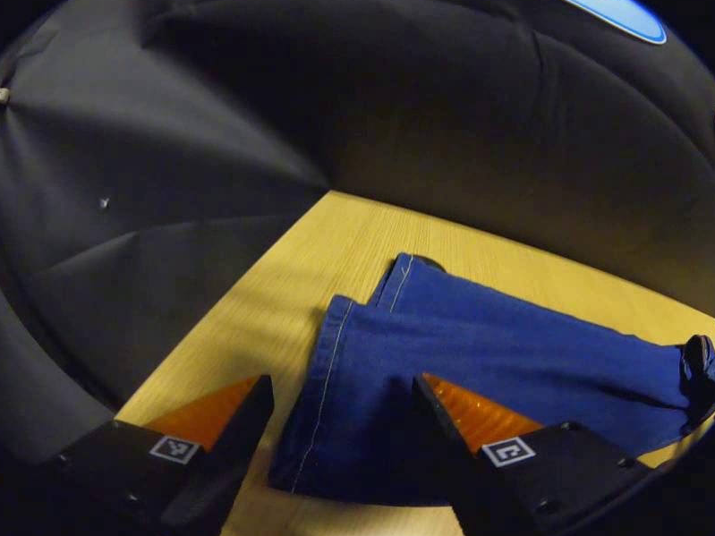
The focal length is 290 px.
1. From the camera, how far is the legs at 516,349?
20.9 cm.
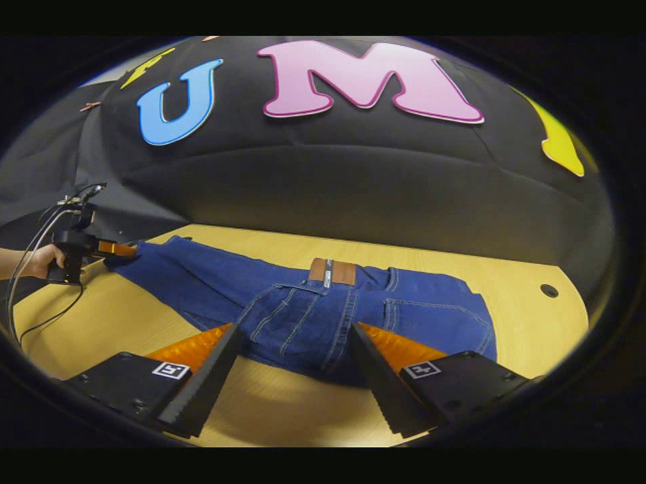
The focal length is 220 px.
2. From the camera, how far is pixel 359,262?
40.6 cm.
